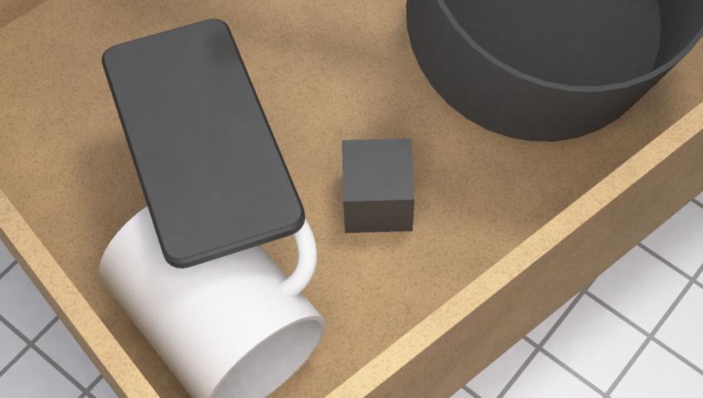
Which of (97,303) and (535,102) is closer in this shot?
(535,102)

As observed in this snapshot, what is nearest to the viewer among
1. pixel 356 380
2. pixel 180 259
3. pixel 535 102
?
pixel 356 380

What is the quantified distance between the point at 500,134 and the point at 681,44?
0.420 feet

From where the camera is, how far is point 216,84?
64.8 centimetres

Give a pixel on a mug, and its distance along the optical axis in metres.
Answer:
[217,312], 0.595 metres

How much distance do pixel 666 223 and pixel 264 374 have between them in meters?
0.262

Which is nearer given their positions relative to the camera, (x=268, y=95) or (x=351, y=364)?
(x=351, y=364)

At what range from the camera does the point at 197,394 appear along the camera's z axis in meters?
0.603

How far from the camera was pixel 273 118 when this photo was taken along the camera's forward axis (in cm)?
74.6

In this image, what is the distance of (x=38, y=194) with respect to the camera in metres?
0.723

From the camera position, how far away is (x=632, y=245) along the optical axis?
2.281 feet

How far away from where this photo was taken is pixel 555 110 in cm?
64.6

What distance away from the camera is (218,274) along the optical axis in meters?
0.605

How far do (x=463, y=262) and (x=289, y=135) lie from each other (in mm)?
140

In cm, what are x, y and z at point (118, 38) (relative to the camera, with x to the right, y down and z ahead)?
(-15.7, -10.8, 77.8)

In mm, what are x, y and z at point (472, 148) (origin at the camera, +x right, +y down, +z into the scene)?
(77, -32, 732)

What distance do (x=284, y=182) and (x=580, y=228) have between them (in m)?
0.155

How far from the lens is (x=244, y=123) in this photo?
0.632m
